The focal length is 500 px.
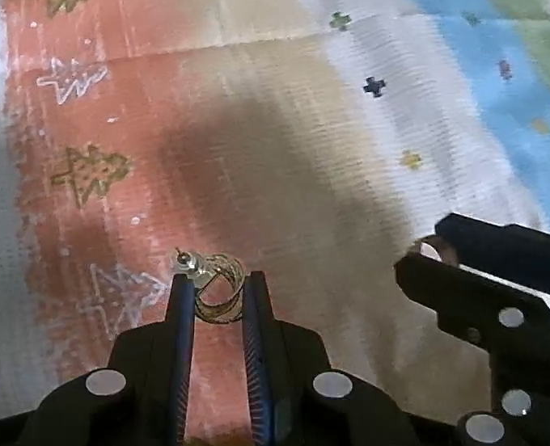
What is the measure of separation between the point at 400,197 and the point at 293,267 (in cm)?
8.6

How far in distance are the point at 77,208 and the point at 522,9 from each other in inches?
17.88

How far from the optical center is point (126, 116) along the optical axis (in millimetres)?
269

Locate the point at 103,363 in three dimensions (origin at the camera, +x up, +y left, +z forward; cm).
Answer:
(-6.5, 7.6, 21.1)

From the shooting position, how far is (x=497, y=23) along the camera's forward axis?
399 millimetres

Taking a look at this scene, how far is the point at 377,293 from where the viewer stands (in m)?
0.263

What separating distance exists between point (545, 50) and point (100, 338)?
1.473ft

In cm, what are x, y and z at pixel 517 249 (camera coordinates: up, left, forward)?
(-1.0, -7.9, 14.9)

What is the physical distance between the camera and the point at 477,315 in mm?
131

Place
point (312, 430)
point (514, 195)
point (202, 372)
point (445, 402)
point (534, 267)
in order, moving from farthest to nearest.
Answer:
point (514, 195)
point (445, 402)
point (202, 372)
point (534, 267)
point (312, 430)

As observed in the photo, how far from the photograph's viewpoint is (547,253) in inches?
5.56

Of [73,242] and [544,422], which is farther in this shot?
[73,242]

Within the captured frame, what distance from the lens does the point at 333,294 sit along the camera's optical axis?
257 millimetres

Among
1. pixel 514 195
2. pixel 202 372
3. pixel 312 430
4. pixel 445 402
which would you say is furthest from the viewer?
pixel 514 195

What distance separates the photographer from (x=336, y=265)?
0.264 metres

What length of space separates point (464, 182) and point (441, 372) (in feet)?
0.411

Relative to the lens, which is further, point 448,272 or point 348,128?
point 348,128

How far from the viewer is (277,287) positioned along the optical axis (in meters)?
0.250

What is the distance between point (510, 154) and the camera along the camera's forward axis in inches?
12.98

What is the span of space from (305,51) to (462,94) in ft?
0.396

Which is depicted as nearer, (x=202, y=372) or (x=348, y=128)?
(x=202, y=372)

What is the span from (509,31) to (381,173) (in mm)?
233

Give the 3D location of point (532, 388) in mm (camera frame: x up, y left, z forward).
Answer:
(-42, -64, 106)
